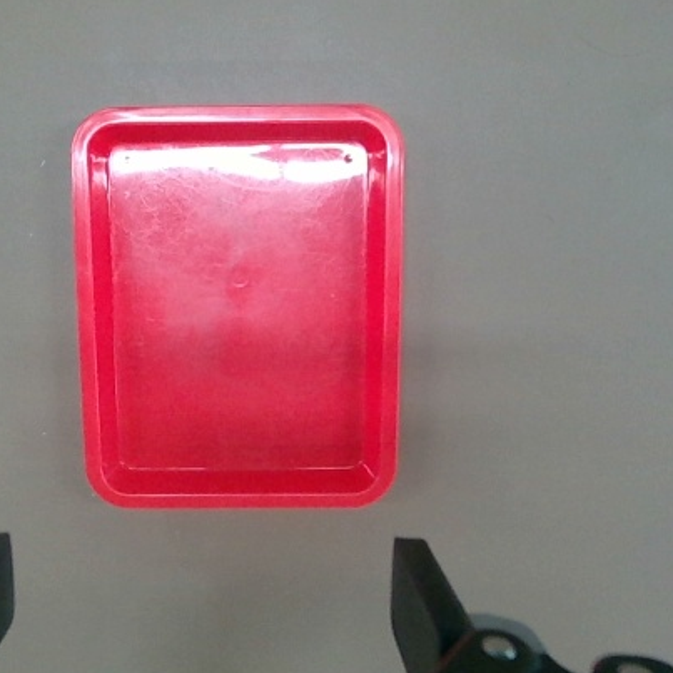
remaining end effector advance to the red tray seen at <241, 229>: 15.6 inches
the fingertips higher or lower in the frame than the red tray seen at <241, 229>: lower
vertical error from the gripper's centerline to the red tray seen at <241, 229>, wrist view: up by 3.5 inches
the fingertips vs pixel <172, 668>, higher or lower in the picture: higher
